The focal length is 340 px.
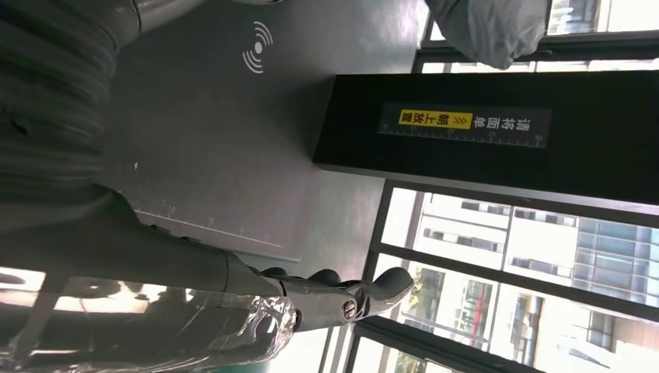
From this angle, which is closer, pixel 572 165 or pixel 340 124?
pixel 572 165

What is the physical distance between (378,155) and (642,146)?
0.880ft

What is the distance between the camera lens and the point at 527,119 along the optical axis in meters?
0.375

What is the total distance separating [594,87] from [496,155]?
0.119 meters

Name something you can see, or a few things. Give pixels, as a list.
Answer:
- inbound machine (232, 132)

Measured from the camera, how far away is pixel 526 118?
14.78 inches

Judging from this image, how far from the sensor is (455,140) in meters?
0.405

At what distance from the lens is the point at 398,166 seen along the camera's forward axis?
0.428 m

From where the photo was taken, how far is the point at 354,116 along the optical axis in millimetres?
474

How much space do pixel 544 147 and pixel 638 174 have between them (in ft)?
0.271

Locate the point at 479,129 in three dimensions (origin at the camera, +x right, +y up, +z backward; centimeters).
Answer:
(17.7, 7.2, -39.5)

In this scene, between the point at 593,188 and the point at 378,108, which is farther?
the point at 378,108

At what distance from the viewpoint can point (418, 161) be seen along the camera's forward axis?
0.419 m

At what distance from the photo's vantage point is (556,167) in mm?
350

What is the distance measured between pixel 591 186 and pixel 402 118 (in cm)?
21.8

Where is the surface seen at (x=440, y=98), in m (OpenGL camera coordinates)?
(0.141, 0.118, -0.426)

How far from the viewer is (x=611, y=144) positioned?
1.097 ft
